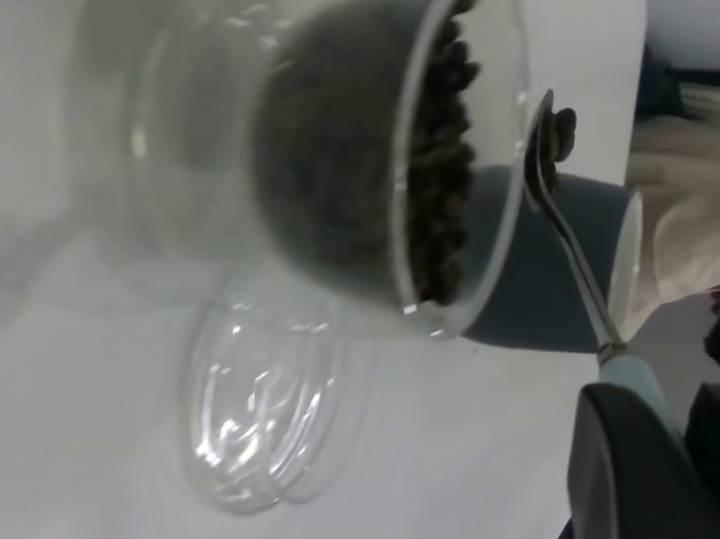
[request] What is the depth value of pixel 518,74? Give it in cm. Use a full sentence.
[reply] Measured from the camera, pixel 518,74 is 47.1 cm away.
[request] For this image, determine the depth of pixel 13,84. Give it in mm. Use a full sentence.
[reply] Seen from the camera, pixel 13,84 lies at a depth of 169 mm.
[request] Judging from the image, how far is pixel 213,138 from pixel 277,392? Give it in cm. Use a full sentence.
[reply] Taking depth into account, pixel 213,138 and pixel 277,392 are 10.4 cm apart.
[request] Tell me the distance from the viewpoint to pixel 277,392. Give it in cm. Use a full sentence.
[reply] Seen from the camera, pixel 277,392 lies at a depth of 28.6 cm.
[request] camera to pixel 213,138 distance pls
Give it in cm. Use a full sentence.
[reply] Pixel 213,138 lies at roughly 22.6 cm from the camera.
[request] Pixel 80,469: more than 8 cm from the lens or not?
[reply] Yes
